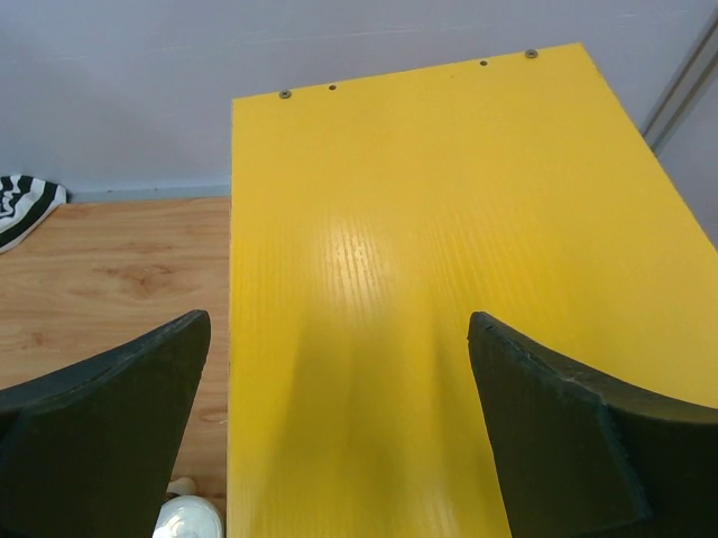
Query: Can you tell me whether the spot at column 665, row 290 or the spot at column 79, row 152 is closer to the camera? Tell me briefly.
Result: It looks like the spot at column 665, row 290 is nearer.
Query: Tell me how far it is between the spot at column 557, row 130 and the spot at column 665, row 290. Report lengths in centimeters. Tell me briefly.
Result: About 10.9 centimeters, straight-line.
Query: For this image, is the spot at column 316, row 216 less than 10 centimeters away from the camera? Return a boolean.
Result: false
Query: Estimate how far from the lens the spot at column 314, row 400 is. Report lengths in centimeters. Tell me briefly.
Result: About 18.9 centimeters from the camera.
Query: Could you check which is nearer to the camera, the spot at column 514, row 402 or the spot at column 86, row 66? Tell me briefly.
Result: The spot at column 514, row 402, by the look of it.
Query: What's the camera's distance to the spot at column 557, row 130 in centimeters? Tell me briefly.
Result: It's about 25.4 centimeters away.
